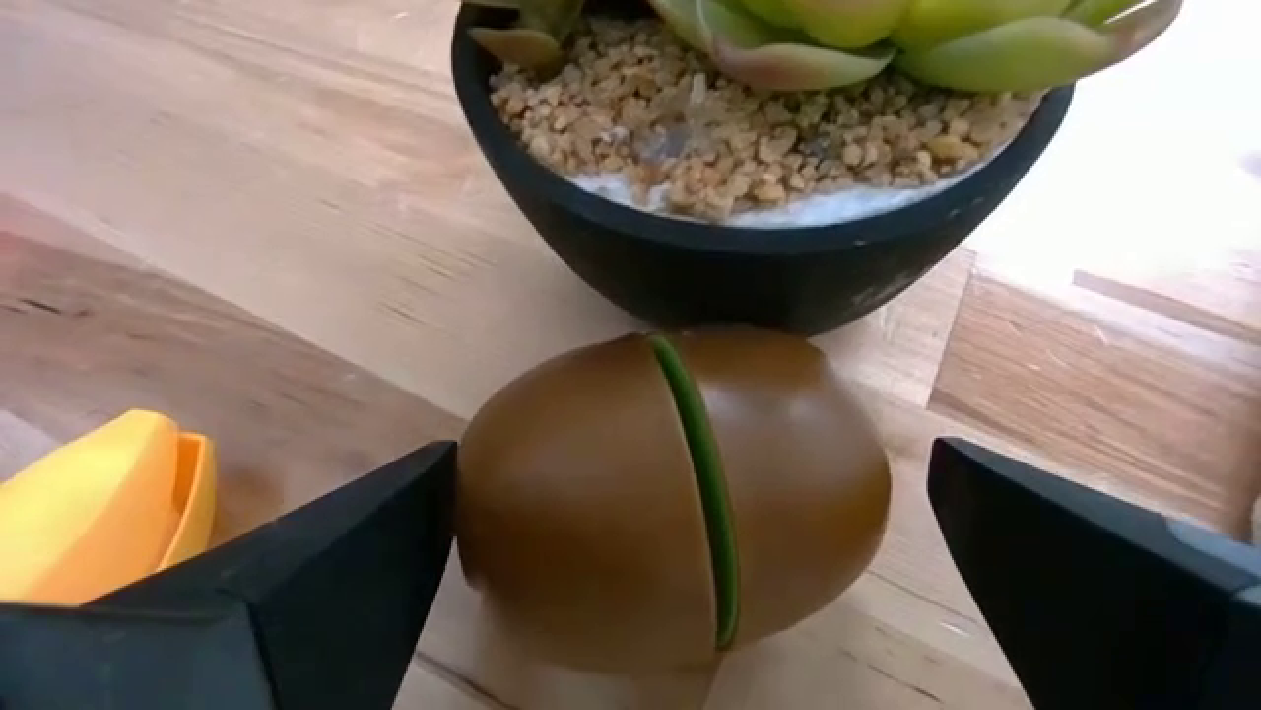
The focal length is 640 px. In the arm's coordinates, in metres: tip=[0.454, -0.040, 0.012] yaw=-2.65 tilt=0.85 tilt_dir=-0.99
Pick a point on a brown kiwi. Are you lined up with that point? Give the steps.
Brown kiwi: pixel (670, 517)
Going straight down, the gripper lands at: (706, 465)
Offset right in the picture ≈ -0.004 m
Offset up in the picture ≈ -0.015 m
Picture right, in the arm's axes = (cos(yaw), sin(yaw)) = (cos(-2.65), sin(-2.65)) = (-0.882, -0.472)
Picture up, in the arm's axes = (-sin(yaw), cos(yaw)) = (0.472, -0.882)
Move = offset right × picture right + offset up × picture up = -0.004 × (-0.882, -0.472) + (-0.015) × (0.472, -0.882) = (-0.004, 0.015) m
Target = tip + move = (0.454, -0.040) + (-0.004, 0.015) = (0.450, -0.025) m
Length of the move = √((-0.004)² + 0.015²) = 0.016 m
Lined up (within 0.02 m)? 0.016 < 0.02, so yes
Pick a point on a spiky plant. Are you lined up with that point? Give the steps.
Spiky plant: pixel (759, 168)
Going straight down, the gripper lands at: (706, 465)
Offset right in the picture ≈ 0.009 m
Offset up in the picture ≈ 0.027 m
Picture right, in the arm's axes = (cos(yaw), sin(yaw)) = (cos(-2.65), sin(-2.65)) = (-0.882, -0.472)
Picture up, in the arm's axes = (-sin(yaw), cos(yaw)) = (0.472, -0.882)
Move = offset right × picture right + offset up × picture up = 0.009 × (-0.882, -0.472) + 0.027 × (0.472, -0.882) = (0.005, -0.028) m
Target = tip + move = (0.454, -0.040) + (0.005, -0.028) = (0.459, -0.068) m
Length of the move = √(0.005² + (-0.028)²) = 0.028 m
Lined up (within 0.02 m)? 0.028 ≥ 0.02, so no
